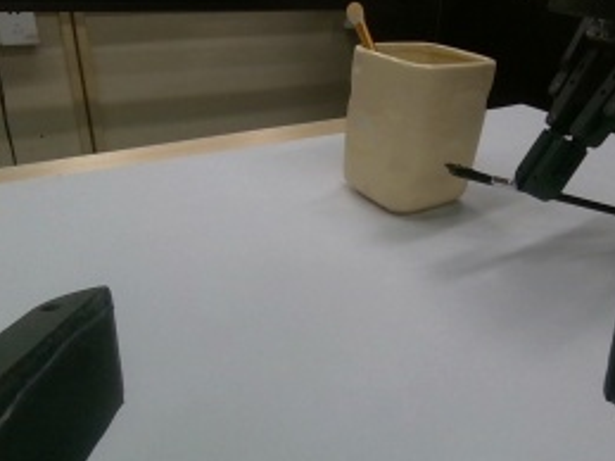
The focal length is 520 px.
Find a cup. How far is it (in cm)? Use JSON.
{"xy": [416, 122], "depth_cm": 35.0}
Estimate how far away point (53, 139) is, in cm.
140.5
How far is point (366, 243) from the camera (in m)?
0.355
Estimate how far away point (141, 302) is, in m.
0.284
